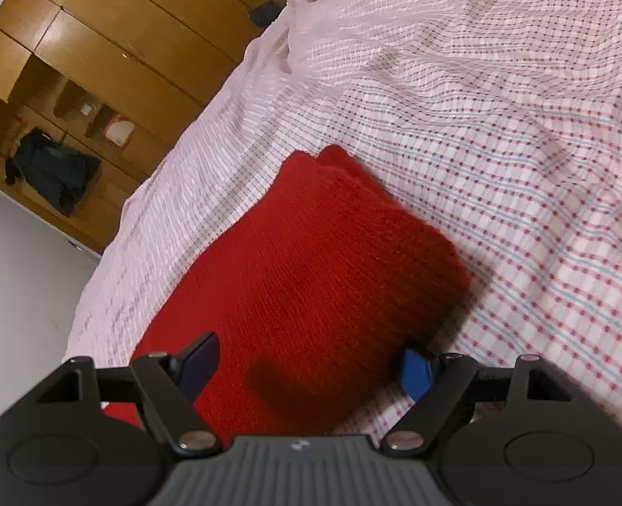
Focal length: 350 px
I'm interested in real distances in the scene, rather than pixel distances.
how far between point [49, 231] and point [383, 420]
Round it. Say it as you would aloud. One hundred fifty-five inches
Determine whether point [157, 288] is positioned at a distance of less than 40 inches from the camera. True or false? True
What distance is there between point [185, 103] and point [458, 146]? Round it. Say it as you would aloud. One hundred four inches
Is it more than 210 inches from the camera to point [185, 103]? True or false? False
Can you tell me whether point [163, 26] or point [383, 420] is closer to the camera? Point [383, 420]
